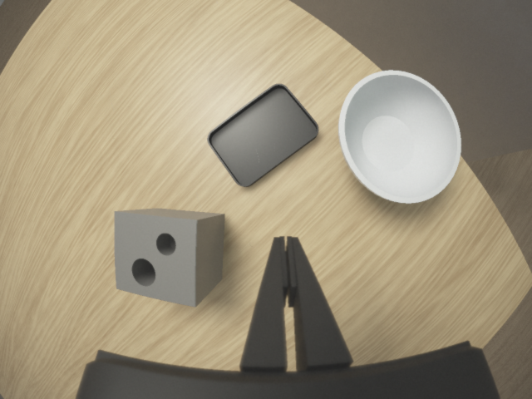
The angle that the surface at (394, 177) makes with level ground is 41 deg.
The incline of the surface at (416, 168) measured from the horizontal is 42 deg.
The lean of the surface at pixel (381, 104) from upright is 46 deg.
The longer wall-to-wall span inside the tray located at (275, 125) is 9.7 centimeters.
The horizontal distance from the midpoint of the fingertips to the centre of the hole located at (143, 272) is 12.5 centimeters.
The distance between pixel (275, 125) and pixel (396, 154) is 12.8 centimeters.
